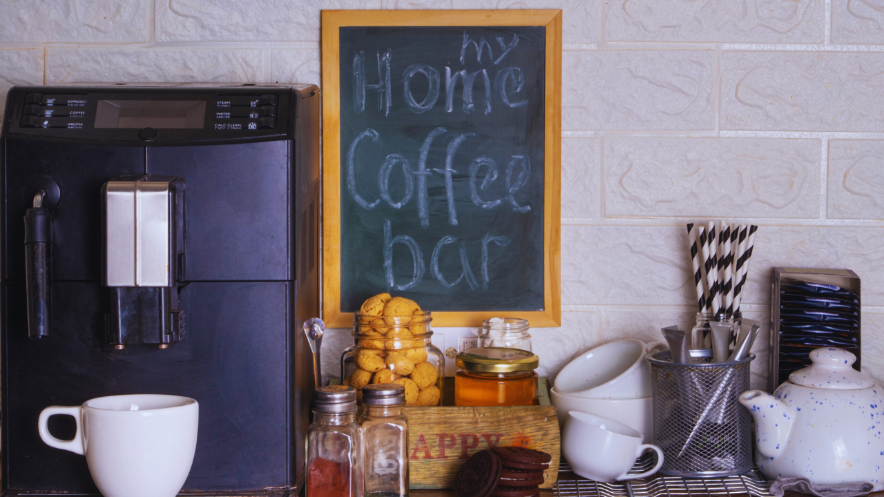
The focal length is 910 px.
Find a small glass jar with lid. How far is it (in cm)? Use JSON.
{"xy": [385, 440], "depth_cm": 73.5}
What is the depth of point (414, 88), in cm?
88.7
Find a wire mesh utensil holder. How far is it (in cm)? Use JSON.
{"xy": [701, 415], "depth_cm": 77.3}
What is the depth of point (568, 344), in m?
0.91
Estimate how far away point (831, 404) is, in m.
0.75
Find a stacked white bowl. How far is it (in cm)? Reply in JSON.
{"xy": [609, 384], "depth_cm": 81.1}
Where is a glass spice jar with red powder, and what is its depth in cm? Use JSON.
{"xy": [334, 445], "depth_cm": 71.5}
